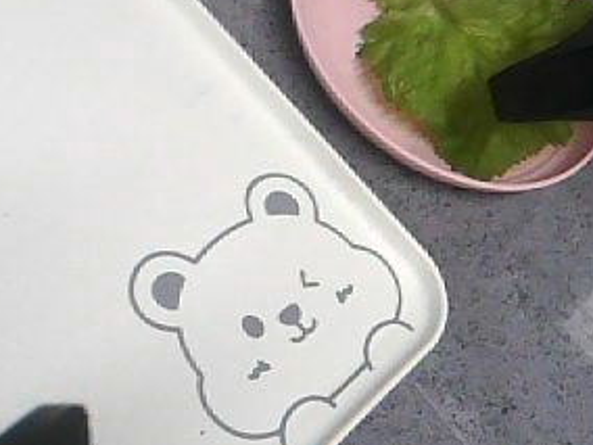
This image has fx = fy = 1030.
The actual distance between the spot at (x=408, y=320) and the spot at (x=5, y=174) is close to 18.5 centimeters.
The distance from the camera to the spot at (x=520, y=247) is 52.6 centimeters.
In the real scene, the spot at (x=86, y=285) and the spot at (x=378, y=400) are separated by 13.0 centimeters, point to point.
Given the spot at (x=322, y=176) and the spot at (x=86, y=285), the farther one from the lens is the spot at (x=322, y=176).
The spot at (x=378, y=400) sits 44.3 centimeters from the camera.
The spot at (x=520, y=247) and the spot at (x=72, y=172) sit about 22.6 centimeters from each other.
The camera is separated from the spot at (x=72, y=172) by 44.6 centimeters.
